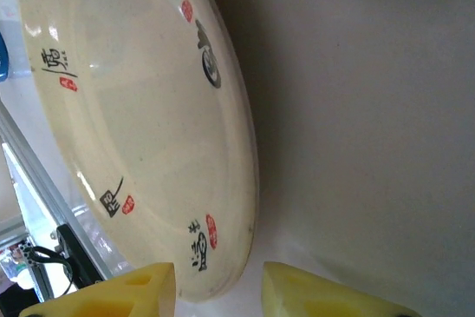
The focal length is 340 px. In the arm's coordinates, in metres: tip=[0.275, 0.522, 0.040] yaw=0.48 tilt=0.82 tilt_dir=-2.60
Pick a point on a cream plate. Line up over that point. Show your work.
Cream plate: pixel (135, 69)
Where the gripper would land: (238, 264)
Offset right in the picture ≈ -0.061 m
Offset up in the picture ≈ 0.042 m
Picture right, in the arm's axes = (cos(yaw), sin(yaw)) = (cos(0.48), sin(0.48)) = (0.887, 0.462)
Picture up, in the arm's axes = (-sin(yaw), cos(yaw)) = (-0.462, 0.887)
Move = offset right * picture right + offset up * picture up = -0.061 * (0.887, 0.462) + 0.042 * (-0.462, 0.887) = (-0.074, 0.009) m
New position = tip + move = (0.275, 0.522) + (-0.074, 0.009) = (0.201, 0.531) m
Length of the move = sqrt((-0.074)^2 + 0.009^2) = 0.075 m
Lined up already (within 0.02 m)? 0.075 >= 0.02, so no
